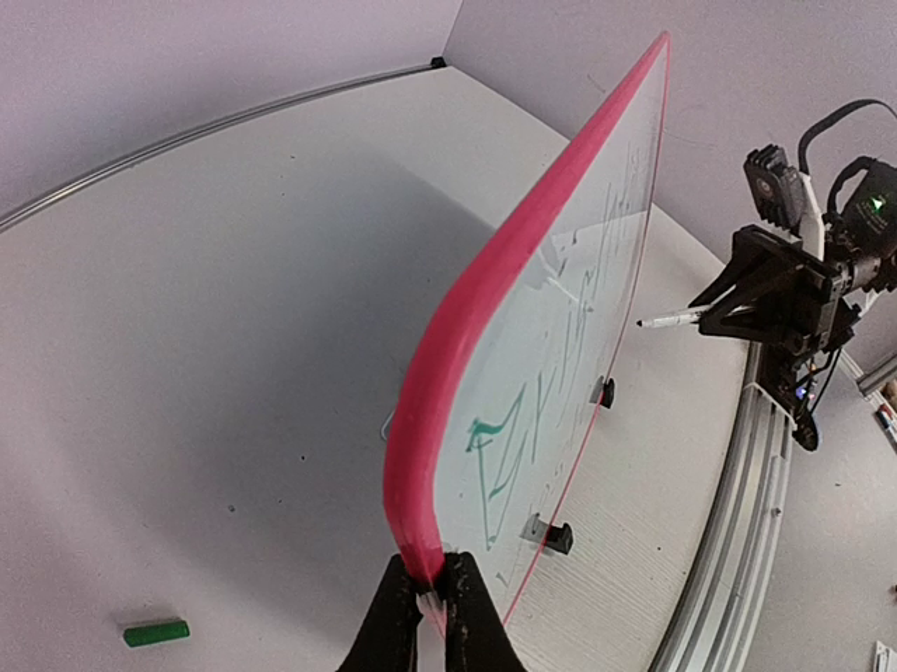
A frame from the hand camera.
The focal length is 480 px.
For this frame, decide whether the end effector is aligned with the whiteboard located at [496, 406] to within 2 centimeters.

No.

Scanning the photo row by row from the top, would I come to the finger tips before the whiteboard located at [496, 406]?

No.

